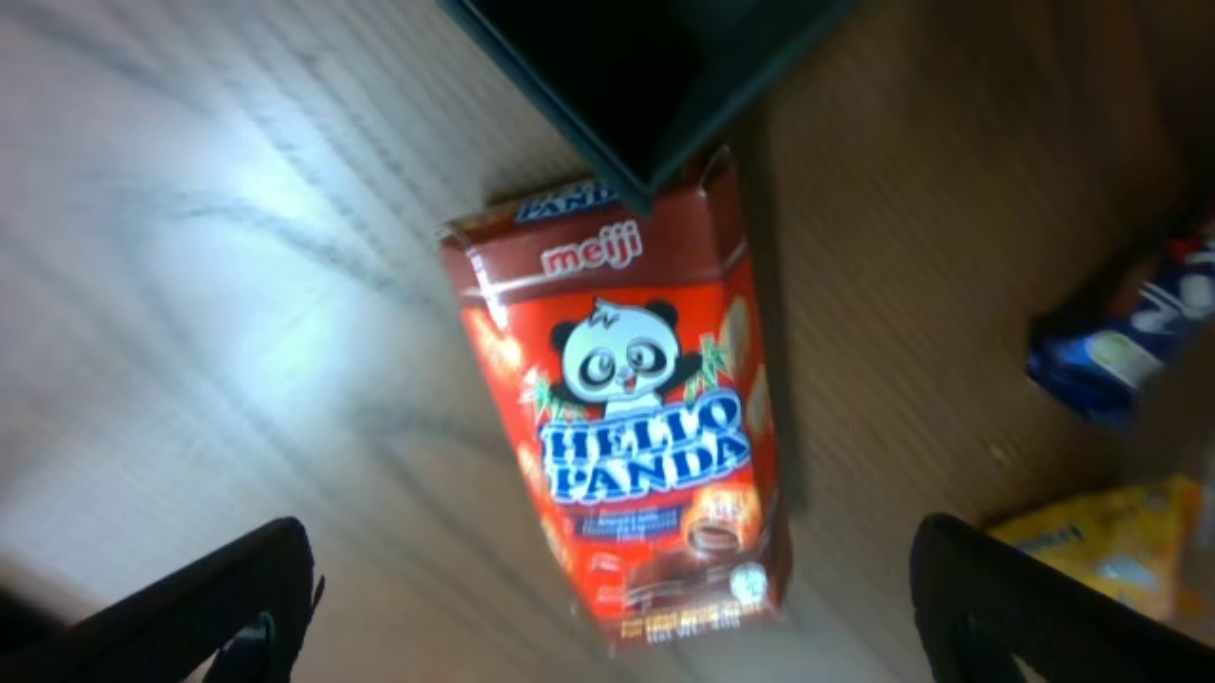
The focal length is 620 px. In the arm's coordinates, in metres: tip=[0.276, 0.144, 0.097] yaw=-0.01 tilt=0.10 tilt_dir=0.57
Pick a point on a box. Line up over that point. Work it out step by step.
Box: at (636, 410)
Spot straight below the gripper: (580, 379)
Gap right in the picture ≈ 0.015 m
Gap up in the picture ≈ -0.009 m
Picture right, in the arm's axes = (cos(yaw), sin(yaw)) = (cos(-0.01), sin(-0.01)) = (1.000, -0.010)
Picture up, in the arm's axes = (-sin(yaw), cos(yaw)) = (0.010, 1.000)
Move = gap right × picture right + gap up × picture up = 0.015 × (1.000, -0.010) + (-0.009) × (0.010, 1.000) = (0.015, -0.009) m
Goal = tip + move = (0.276, 0.144) + (0.015, -0.009) = (0.291, 0.135) m
Length of the move = √(0.015² + (-0.009)²) = 0.017 m
Lined up before the move (within 0.02 m)? 0.017 < 0.02, so yes
